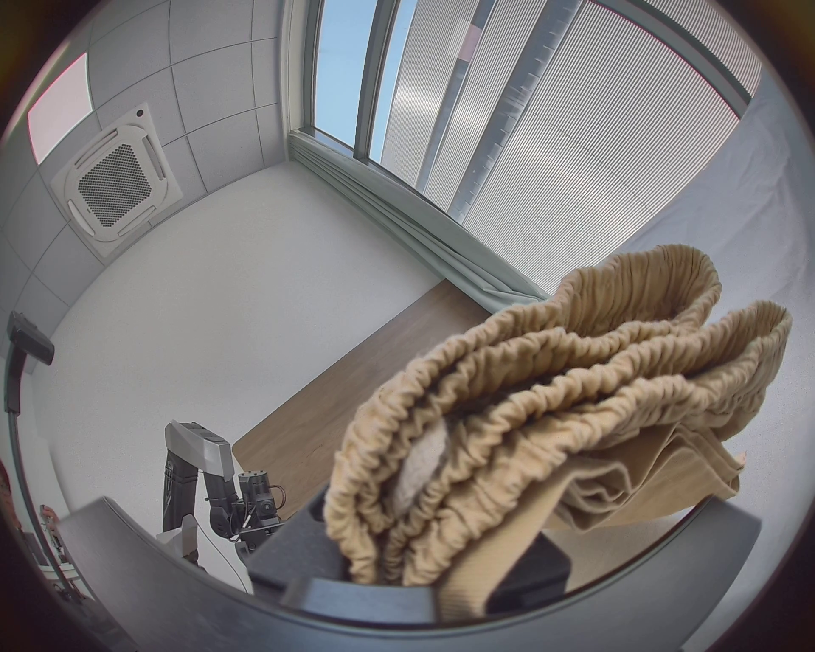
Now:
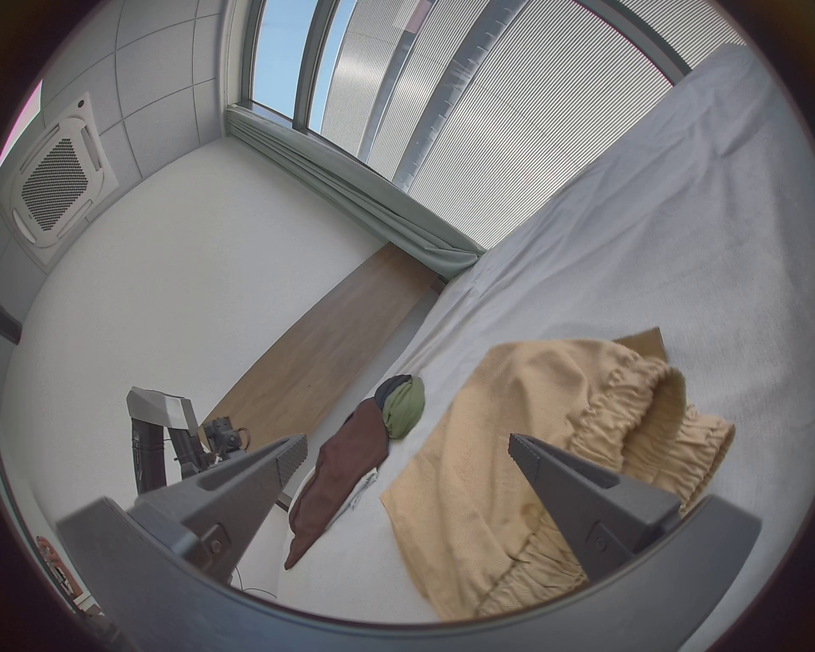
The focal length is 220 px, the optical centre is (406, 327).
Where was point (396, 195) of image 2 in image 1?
[453, 230]
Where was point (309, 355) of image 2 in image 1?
[354, 390]
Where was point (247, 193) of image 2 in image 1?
[306, 219]
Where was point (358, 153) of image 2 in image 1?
[416, 183]
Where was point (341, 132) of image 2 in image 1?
[400, 162]
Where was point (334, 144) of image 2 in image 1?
[393, 175]
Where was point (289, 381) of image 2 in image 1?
[331, 414]
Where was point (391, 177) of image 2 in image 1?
[448, 207]
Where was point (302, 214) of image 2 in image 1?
[359, 243]
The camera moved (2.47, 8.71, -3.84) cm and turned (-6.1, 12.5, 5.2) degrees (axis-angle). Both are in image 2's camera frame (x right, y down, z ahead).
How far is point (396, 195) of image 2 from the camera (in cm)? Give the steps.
Same point in image 1: (453, 230)
Lens distortion: too large to triangulate
Estimated depth ~ 110.8 cm
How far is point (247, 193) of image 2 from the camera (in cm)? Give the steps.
Same point in image 1: (306, 219)
Lens distortion: too large to triangulate
Estimated depth ~ 116.8 cm
